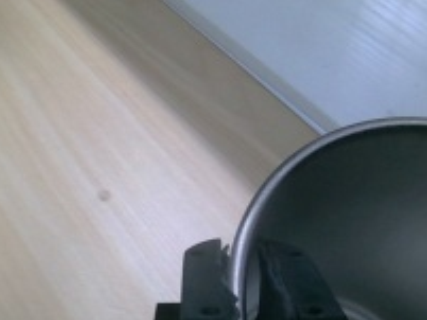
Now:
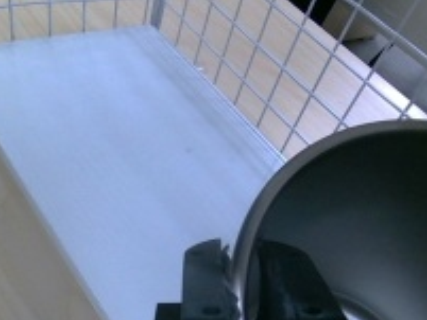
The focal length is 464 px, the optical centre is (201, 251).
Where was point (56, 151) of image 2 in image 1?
out of view
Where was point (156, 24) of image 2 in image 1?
out of view
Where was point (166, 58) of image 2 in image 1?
out of view
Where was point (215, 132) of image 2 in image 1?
out of view
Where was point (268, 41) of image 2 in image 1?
out of view
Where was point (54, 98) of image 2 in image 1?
out of view
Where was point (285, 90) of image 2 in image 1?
out of view
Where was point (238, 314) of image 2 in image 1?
on the gripper
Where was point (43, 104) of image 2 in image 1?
out of view
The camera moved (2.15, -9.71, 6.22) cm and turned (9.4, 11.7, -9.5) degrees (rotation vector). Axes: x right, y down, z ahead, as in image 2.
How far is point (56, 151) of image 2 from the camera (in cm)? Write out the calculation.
Match in image 1: out of view, so can't triangulate
Depth by eye ≈ 24.9 cm
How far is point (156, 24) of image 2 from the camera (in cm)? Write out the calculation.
Match in image 1: out of view, so can't triangulate
Depth by eye ≈ 35.3 cm
